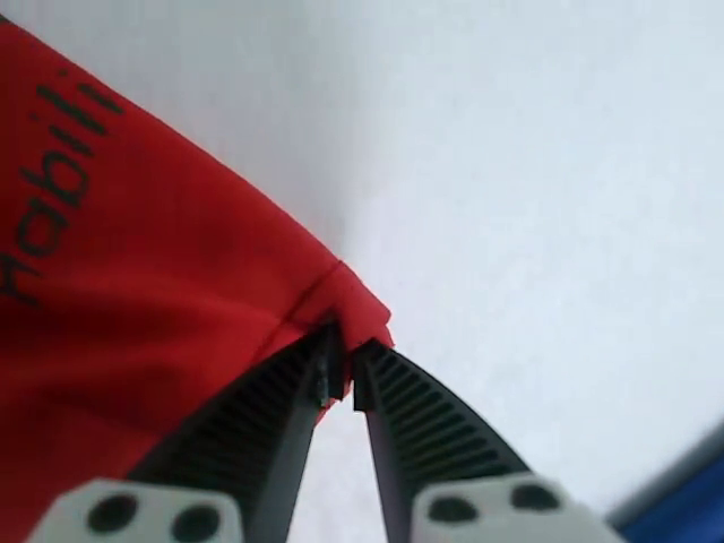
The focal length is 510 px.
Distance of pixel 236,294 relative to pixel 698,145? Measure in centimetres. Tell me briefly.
The distance is about 14.7 cm.

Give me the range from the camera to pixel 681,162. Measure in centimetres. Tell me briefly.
About 15.8 cm.

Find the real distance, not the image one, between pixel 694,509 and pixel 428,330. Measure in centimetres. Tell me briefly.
My estimate is 11.2 cm.

